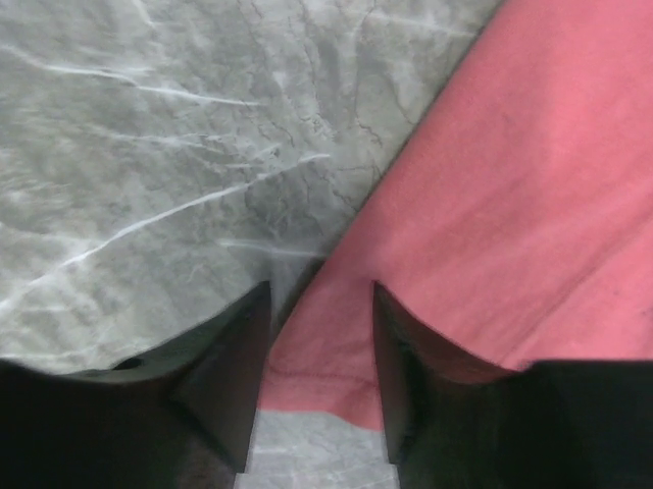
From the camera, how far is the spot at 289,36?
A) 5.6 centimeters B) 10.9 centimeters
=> B
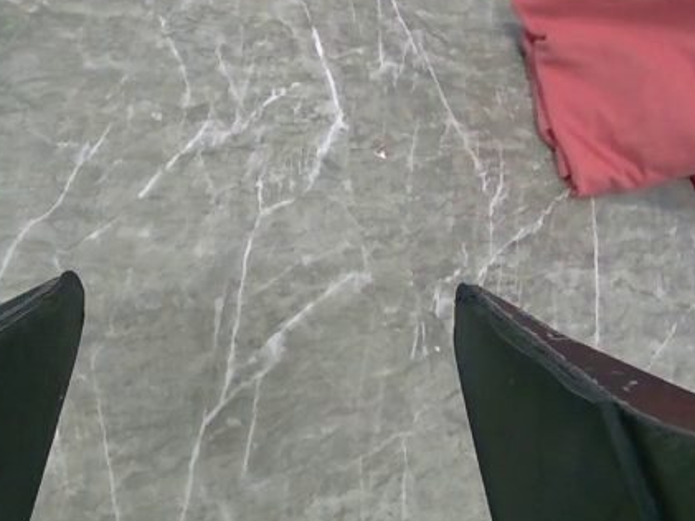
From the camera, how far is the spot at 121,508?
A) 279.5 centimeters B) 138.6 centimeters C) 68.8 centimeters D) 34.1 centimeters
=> D
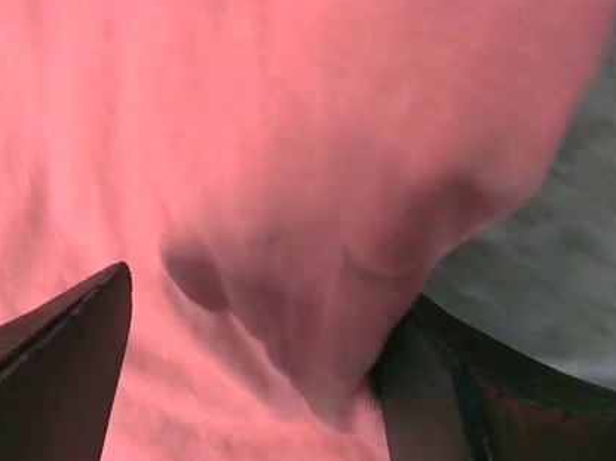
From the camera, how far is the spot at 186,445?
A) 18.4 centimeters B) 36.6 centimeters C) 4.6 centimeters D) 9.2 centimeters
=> A
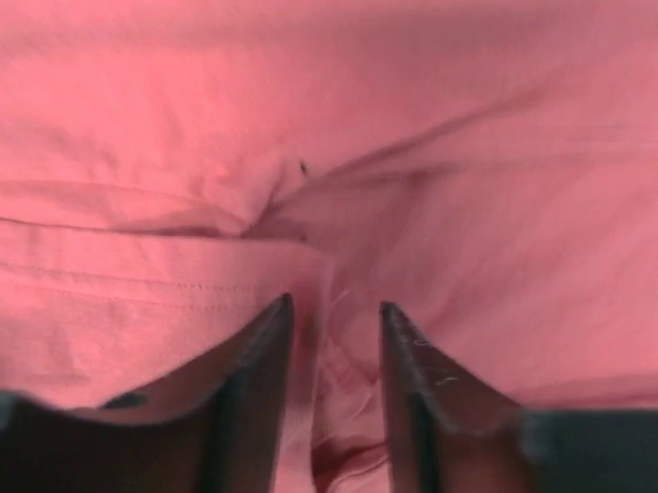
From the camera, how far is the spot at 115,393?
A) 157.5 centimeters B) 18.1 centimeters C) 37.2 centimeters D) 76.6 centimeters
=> B
